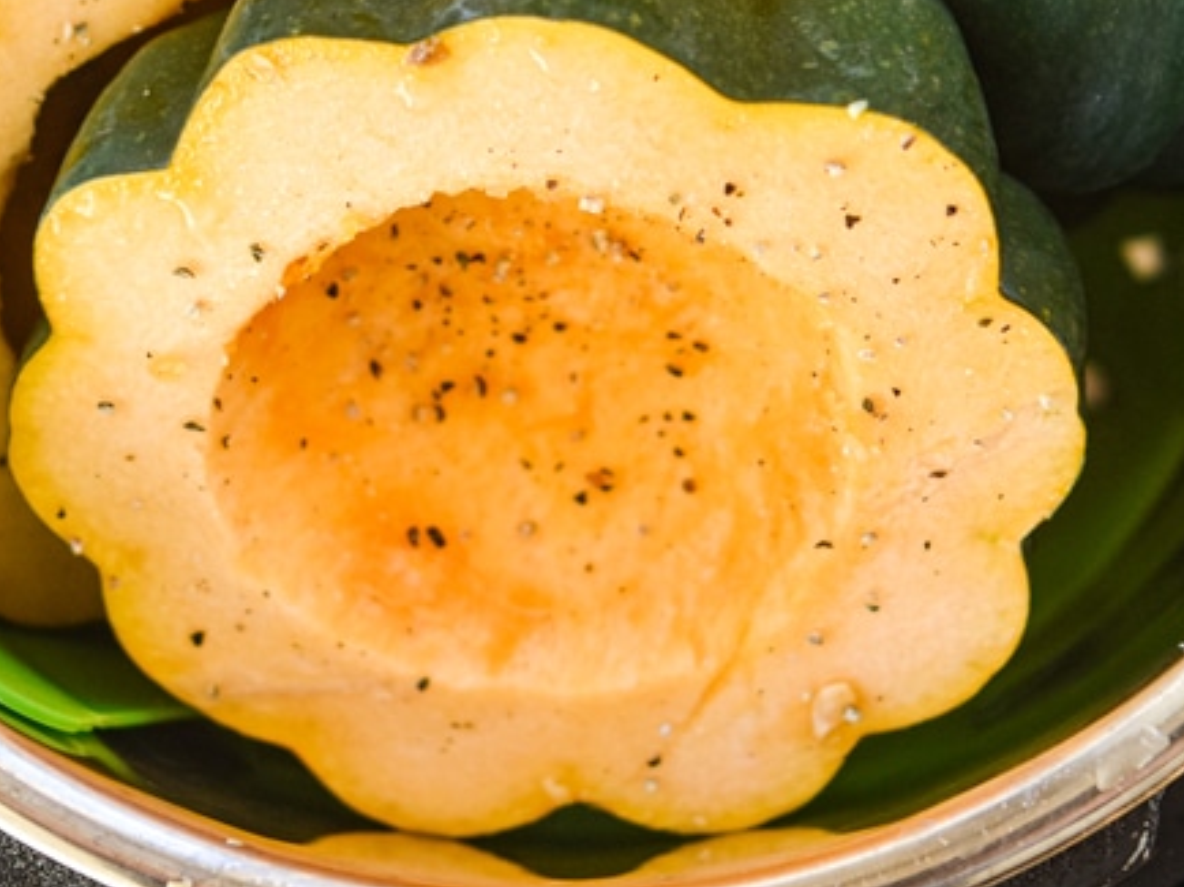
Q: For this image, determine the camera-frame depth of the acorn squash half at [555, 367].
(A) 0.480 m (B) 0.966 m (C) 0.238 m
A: A
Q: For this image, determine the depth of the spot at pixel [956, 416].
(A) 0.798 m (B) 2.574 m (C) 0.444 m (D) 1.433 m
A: C
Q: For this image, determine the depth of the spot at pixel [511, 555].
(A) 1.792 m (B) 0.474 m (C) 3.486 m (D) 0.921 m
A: B
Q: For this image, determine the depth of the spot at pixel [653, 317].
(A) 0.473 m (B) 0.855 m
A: A
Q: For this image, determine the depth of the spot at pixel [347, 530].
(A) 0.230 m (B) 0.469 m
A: B
